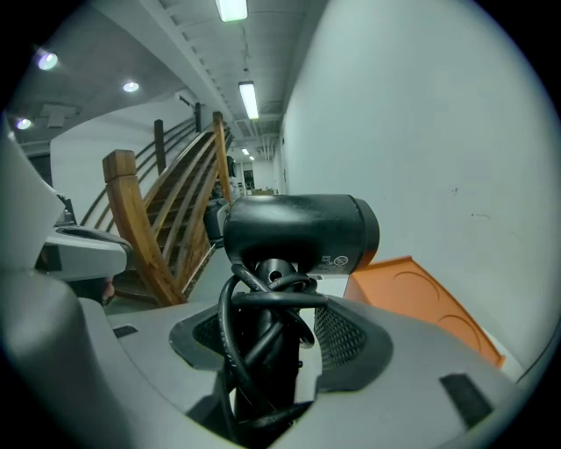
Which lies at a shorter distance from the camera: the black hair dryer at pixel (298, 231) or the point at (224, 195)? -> the black hair dryer at pixel (298, 231)
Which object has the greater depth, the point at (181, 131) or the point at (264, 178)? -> the point at (264, 178)
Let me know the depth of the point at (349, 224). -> 95 mm
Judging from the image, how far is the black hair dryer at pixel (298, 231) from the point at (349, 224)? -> 40 mm
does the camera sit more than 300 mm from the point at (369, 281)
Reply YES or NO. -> NO
